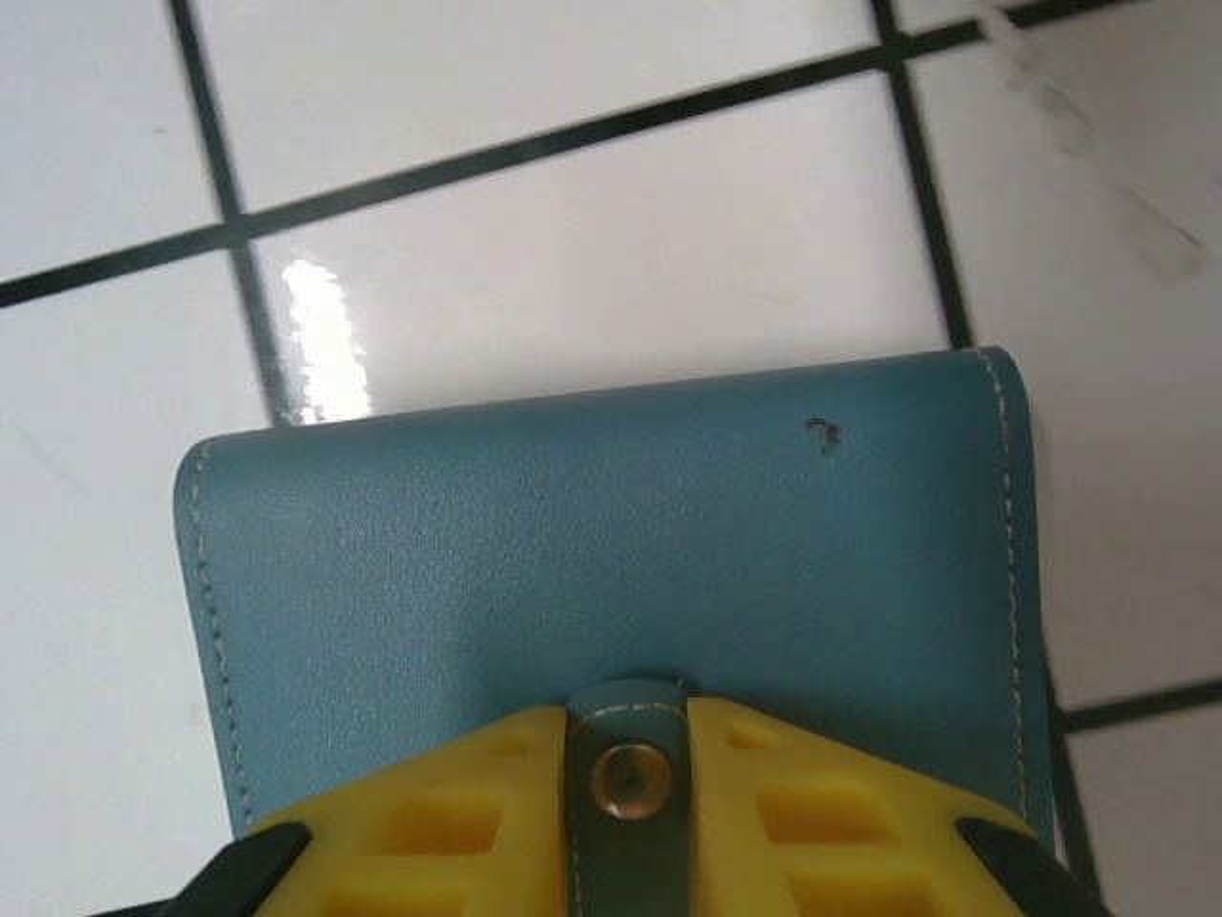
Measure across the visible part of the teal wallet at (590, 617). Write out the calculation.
Real span: about 10.3 cm
Endpoints: (198, 639), (1037, 592)
Span in the image = sqrt((1037 - 198)^2 + (639 - 592)^2) = 840 px
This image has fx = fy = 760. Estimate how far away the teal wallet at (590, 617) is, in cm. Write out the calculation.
Depth = focal length * real span / span in the image = 760 * 10.3 / 840 = 9.3 cm
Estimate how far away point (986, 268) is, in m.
0.107
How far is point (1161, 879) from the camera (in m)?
0.109
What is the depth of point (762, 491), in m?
0.089
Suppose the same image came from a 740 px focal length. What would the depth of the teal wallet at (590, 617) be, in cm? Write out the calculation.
Depth = focal length * real span / span in the image = 740 * 10.3 / 840 = 9.1 cm
